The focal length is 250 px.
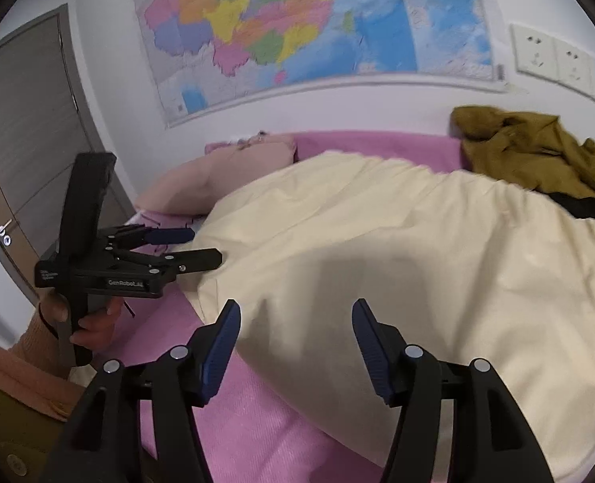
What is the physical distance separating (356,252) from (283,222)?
0.086 metres

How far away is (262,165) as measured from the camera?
1.404 feet

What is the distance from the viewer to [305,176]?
29.7 centimetres

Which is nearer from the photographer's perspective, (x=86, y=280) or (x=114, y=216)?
(x=86, y=280)

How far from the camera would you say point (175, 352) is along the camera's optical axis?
69 millimetres

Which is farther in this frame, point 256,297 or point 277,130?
point 277,130

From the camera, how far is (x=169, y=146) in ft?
2.476

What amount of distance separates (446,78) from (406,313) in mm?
379

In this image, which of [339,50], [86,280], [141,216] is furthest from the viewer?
[141,216]

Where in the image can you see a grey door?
(23, 146)

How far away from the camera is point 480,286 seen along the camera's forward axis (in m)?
0.138

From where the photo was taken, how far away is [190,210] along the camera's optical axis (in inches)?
15.24

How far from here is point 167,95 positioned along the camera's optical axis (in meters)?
0.591

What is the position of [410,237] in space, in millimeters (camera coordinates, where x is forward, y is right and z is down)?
(196, 98, -4)

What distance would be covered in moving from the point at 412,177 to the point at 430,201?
46mm

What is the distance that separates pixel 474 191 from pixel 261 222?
0.221 meters

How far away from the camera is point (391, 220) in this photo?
0.218 m

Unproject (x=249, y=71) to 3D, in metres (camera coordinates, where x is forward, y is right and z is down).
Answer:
(0.441, -0.104, -0.381)
